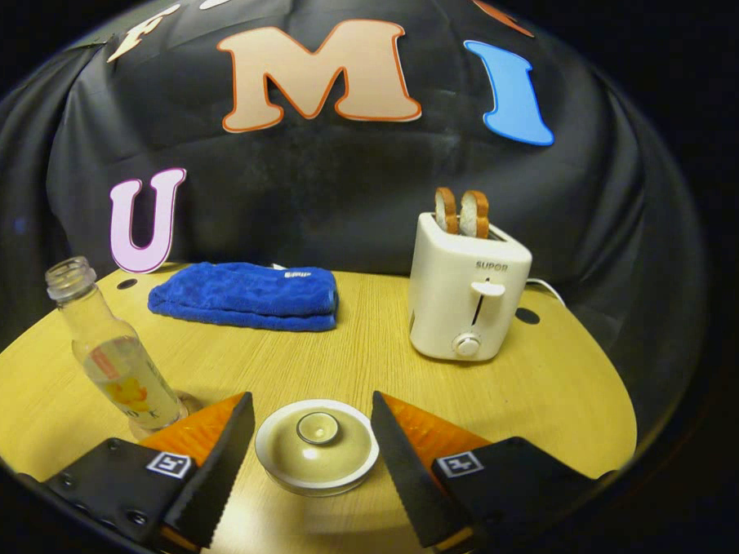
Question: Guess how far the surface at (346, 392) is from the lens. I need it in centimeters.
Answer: 25.9 cm

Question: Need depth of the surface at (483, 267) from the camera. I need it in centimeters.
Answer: 25.2 cm

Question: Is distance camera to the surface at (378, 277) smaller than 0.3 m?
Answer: No

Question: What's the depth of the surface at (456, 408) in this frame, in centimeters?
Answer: 24.2 cm

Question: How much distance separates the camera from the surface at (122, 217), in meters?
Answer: 0.477 m

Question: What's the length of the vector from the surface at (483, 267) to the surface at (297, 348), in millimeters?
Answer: 251 mm

